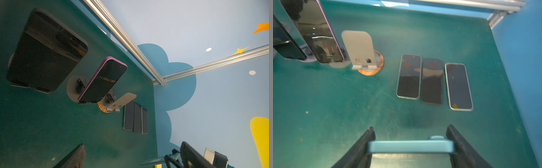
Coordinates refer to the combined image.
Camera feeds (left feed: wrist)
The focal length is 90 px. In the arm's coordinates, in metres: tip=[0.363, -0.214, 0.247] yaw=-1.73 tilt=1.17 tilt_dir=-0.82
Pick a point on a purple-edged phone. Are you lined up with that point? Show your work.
Purple-edged phone: at (104, 78)
Going straight down, the gripper lands at: (48, 138)
Offset right in the picture ≈ 0.042 m
Offset up in the picture ≈ 0.124 m
Picture right, in the arm's axes = (cos(yaw), sin(yaw)) = (cos(-1.73), sin(-1.73)) = (-0.159, -0.987)
Picture up, in the arm's axes = (-sin(yaw), cos(yaw)) = (0.987, -0.159)
Move = offset right × picture right + offset up × picture up = 0.042 × (-0.159, -0.987) + 0.124 × (0.987, -0.159) = (0.116, -0.061) m
New position = tip + move = (0.363, -0.214) + (0.116, -0.061) = (0.479, -0.275) m
Length of the move = √(0.116² + (-0.061)²) = 0.131 m
Lined up (within 0.02 m)? 0.131 ≥ 0.02, so no
